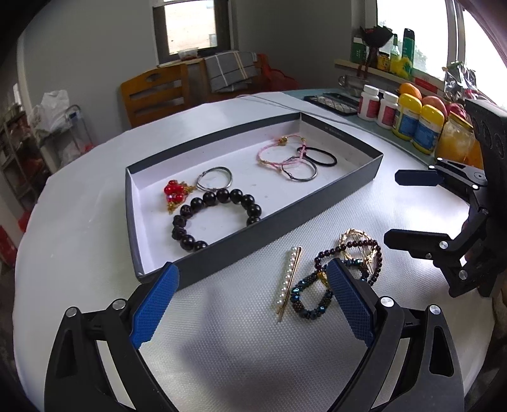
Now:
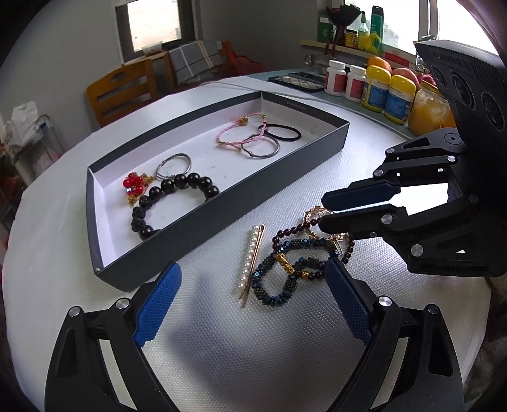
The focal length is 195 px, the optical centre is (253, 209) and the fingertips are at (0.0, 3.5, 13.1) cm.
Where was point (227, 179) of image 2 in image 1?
[267, 198]
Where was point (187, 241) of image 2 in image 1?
[231, 255]
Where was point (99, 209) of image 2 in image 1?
[136, 211]
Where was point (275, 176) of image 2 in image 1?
[316, 201]
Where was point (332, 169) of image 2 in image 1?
[364, 198]
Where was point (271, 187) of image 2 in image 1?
[311, 212]
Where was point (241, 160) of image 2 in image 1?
[281, 181]
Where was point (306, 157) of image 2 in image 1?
[344, 186]
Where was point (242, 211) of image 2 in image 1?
[282, 232]
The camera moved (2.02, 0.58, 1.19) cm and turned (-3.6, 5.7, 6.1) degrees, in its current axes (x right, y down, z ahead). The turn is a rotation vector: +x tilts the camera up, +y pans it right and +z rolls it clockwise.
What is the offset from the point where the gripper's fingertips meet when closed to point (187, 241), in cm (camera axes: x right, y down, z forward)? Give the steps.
Match in image 1: (231, 255)
Lens distortion: too large to triangulate
Depth by eye ≈ 13.6 cm
Right of the camera ≈ -4.8 cm
Down from the camera ≈ 2.3 cm
Offset = (right, down, depth) - fingertips = (-4.8, 2.3, 13.6) - (0.0, 3.5, 13.1) = (-4.8, -1.2, 0.5) cm
Between the fingers? maybe
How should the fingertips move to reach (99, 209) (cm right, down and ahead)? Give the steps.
Match in image 1: (136, 211)
Lens distortion: too large to triangulate
Depth by eye ≈ 16.0 cm
Right of the camera ≈ -16.4 cm
Down from the camera ≈ 0.0 cm
Offset = (right, down, depth) - fingertips = (-16.4, 0.0, 16.0) - (0.0, 3.5, 13.1) = (-16.4, -3.5, 2.9) cm
Between the fingers? no
